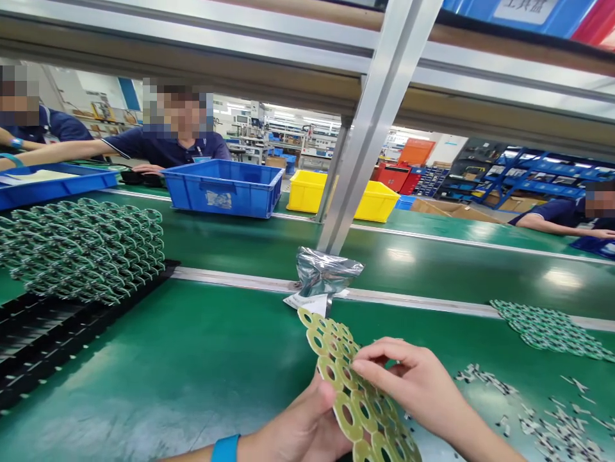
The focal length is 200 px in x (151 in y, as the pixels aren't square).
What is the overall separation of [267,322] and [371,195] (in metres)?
0.696

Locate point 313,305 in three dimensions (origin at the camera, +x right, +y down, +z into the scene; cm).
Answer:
(1.2, 17.2, 34.9)

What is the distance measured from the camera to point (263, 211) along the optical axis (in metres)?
0.747

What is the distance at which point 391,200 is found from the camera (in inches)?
33.69

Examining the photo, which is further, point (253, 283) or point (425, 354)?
point (253, 283)

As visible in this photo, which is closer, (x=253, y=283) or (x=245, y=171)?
(x=253, y=283)

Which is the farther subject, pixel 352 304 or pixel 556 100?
pixel 352 304

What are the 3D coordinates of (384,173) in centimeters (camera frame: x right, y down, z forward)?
(178.1, -175.3, 460.7)

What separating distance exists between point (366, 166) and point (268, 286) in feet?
1.160

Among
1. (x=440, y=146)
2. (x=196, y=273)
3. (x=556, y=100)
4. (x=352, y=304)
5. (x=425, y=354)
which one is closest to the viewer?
(x=425, y=354)

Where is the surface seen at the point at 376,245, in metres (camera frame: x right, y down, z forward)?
(0.746, 0.204, 2.116)

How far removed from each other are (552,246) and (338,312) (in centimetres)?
153.0

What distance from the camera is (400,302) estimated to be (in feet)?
1.427

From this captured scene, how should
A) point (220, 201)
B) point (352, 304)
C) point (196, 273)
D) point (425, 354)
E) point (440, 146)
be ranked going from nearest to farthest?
point (425, 354), point (352, 304), point (196, 273), point (220, 201), point (440, 146)

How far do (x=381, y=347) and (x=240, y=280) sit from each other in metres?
0.321

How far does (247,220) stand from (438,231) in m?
0.936

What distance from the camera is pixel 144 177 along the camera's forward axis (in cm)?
95.2

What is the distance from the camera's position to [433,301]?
458 millimetres

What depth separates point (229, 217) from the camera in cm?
77.5

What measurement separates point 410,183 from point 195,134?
5.227m

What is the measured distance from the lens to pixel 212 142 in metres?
1.091

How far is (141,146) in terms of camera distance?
1016 millimetres

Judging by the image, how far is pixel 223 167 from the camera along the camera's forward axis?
3.428 ft
